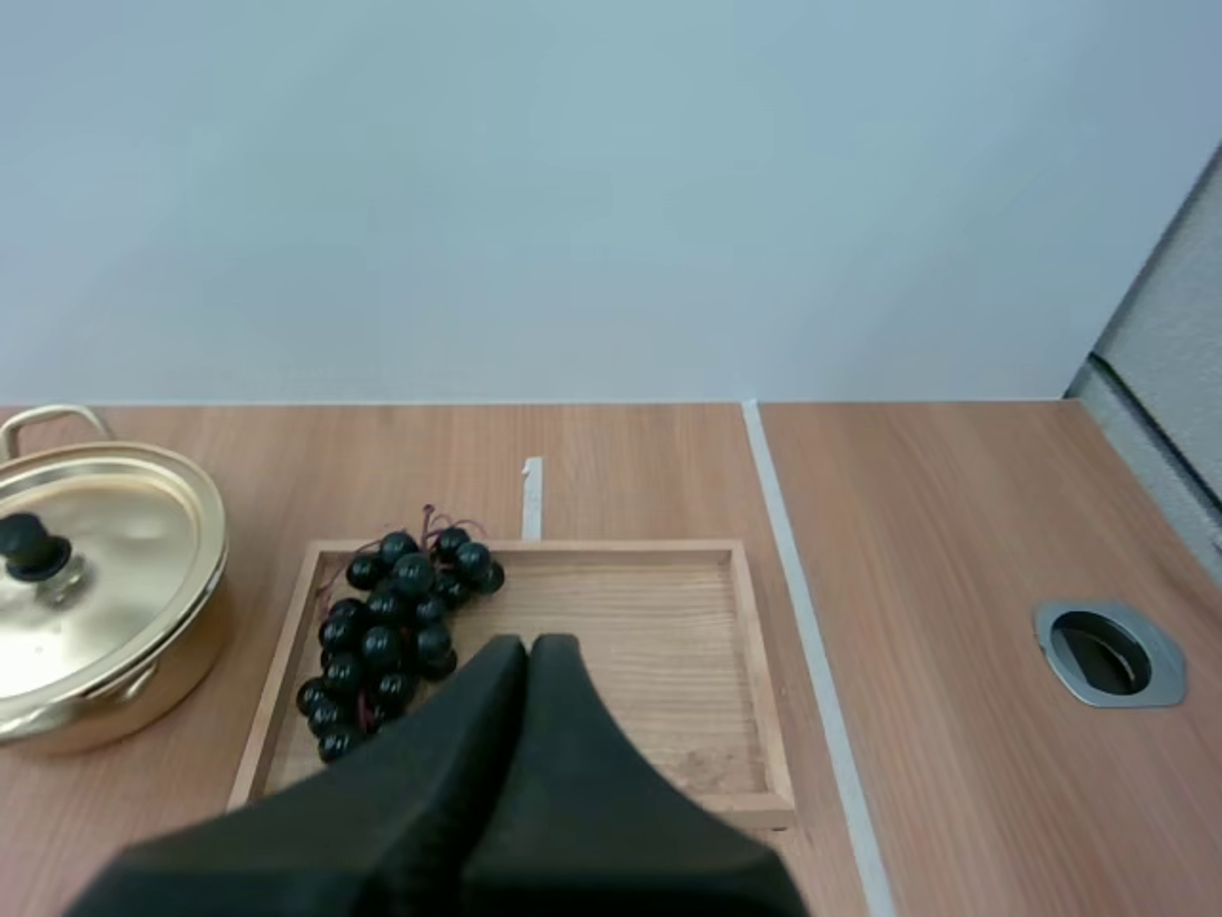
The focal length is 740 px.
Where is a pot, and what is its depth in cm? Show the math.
Location: (111, 526)
Opposite edges: (113, 438), (113, 738)
Span in the image = 738 - 438 = 300 px
Physical span ≈ 16.5 cm
Depth = focal length * physical span / span in the image = 740 * 16.5 / 300 = 40.7 cm
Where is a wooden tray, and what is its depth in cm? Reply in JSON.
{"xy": [659, 612], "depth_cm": 43.2}
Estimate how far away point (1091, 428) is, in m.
0.56
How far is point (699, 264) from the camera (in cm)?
48.6
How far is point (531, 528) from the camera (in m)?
0.48
